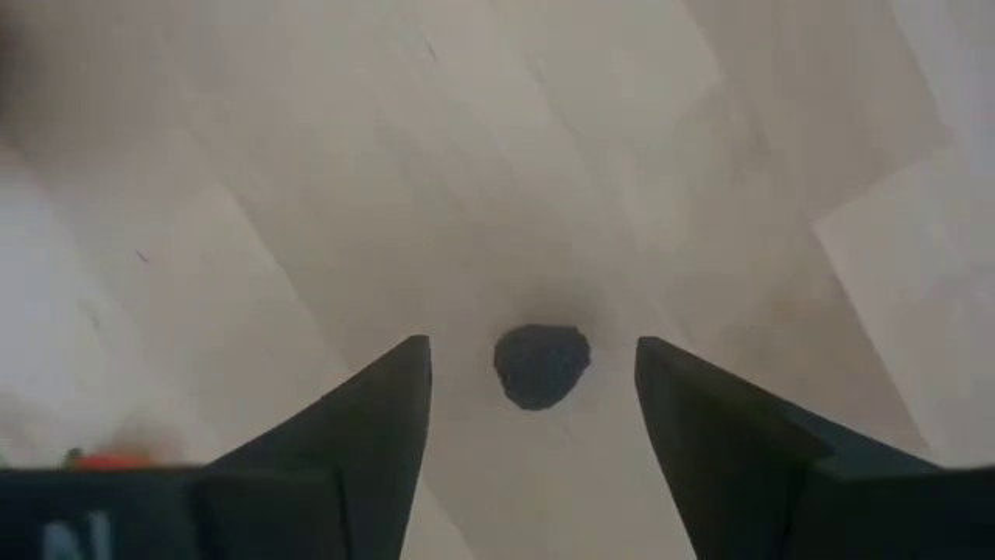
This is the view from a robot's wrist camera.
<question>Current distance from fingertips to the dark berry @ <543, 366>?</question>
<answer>Around 33 mm</answer>
